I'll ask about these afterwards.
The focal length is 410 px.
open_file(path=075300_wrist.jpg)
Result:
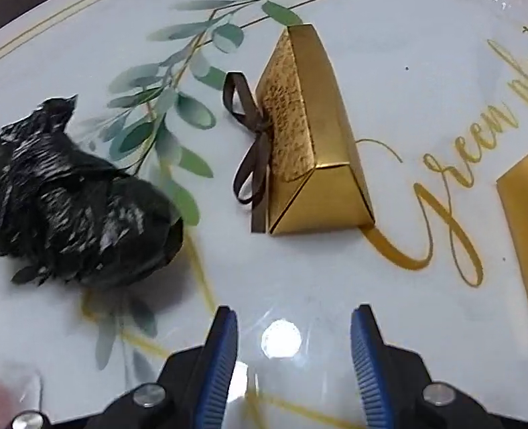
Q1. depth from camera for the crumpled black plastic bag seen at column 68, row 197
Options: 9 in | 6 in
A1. 6 in

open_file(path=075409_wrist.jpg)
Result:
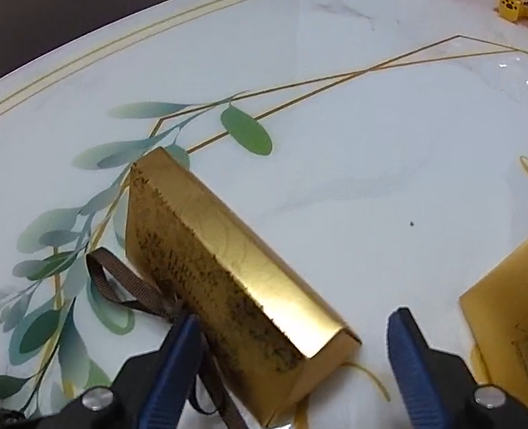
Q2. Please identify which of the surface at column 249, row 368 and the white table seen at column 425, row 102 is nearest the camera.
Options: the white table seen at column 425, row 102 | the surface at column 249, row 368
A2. the surface at column 249, row 368

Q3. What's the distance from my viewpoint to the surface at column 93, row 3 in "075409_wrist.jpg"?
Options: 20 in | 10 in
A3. 20 in

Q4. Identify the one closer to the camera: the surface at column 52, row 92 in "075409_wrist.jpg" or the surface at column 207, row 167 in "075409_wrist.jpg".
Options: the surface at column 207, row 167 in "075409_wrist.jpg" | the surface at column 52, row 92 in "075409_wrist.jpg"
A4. the surface at column 207, row 167 in "075409_wrist.jpg"

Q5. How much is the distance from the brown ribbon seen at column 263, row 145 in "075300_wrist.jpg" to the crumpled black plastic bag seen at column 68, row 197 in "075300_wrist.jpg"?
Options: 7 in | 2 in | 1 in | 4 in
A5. 4 in

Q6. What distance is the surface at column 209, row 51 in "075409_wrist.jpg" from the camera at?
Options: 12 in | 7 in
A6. 12 in

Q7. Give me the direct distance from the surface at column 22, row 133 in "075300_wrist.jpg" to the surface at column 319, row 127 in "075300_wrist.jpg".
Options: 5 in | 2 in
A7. 5 in

